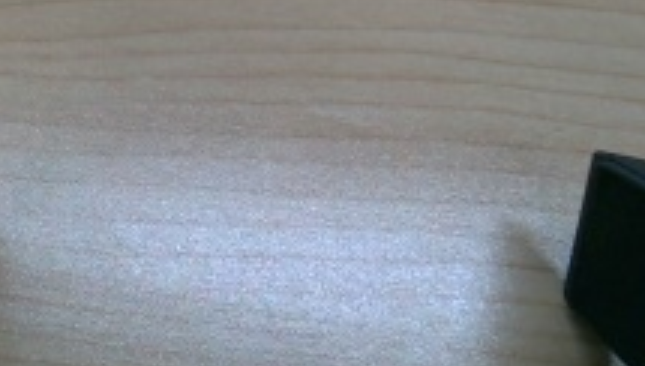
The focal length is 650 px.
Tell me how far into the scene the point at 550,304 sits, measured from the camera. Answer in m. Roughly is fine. 0.11
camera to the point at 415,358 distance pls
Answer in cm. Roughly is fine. 10
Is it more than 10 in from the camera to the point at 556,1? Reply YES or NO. NO
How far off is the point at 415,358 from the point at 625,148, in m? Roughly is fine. 0.05
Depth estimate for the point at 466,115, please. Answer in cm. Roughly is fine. 12
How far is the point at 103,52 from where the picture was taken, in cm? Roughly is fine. 11
